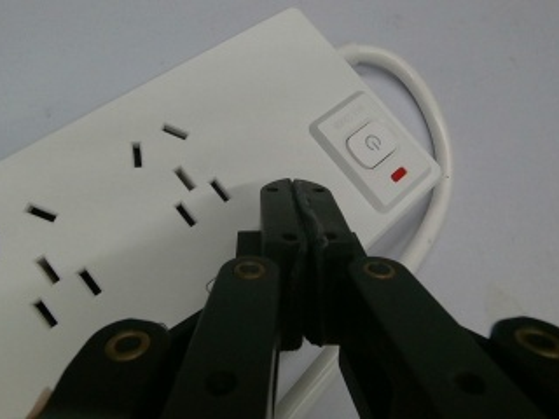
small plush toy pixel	no small plush toy in this image
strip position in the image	(96, 201)
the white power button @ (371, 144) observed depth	12.7cm
